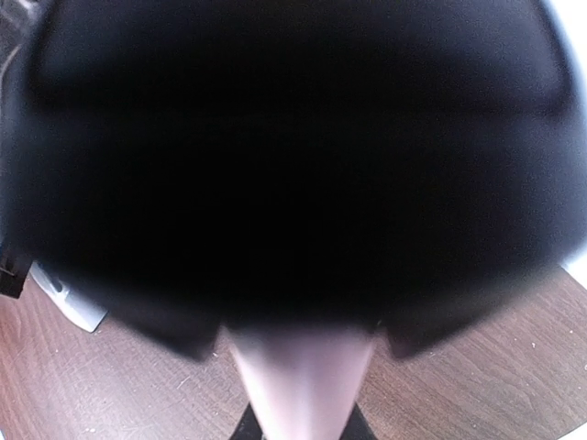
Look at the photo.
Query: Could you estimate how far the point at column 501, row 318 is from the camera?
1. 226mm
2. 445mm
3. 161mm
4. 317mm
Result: 4
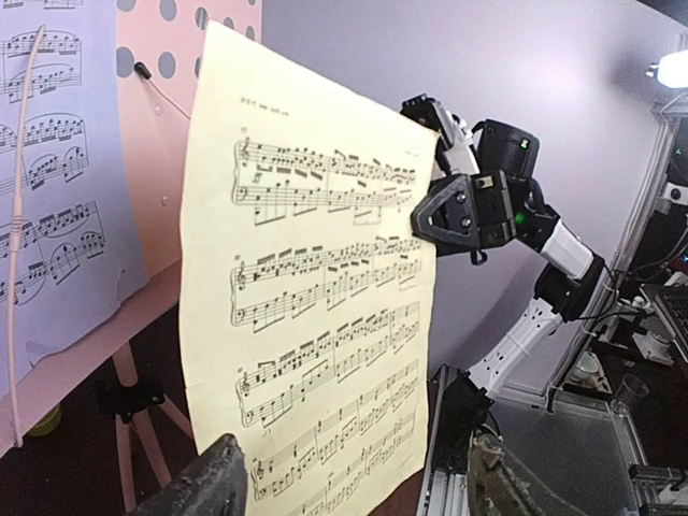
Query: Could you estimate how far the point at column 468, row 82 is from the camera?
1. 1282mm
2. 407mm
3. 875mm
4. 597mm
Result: 4
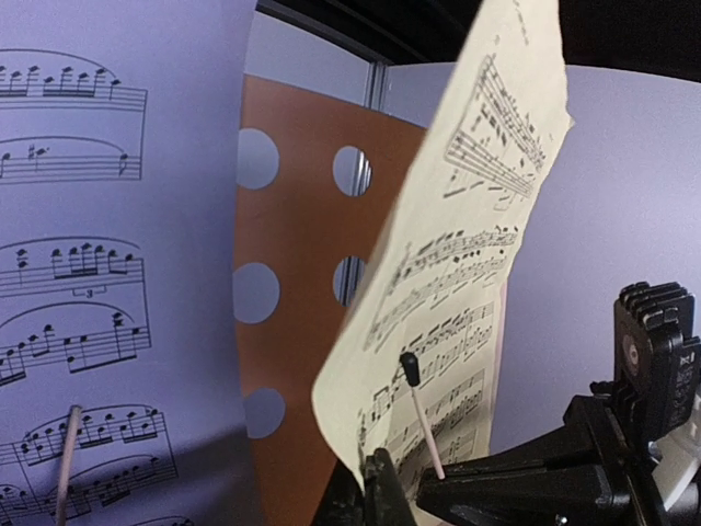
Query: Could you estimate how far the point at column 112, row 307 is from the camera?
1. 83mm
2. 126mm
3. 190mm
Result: 1
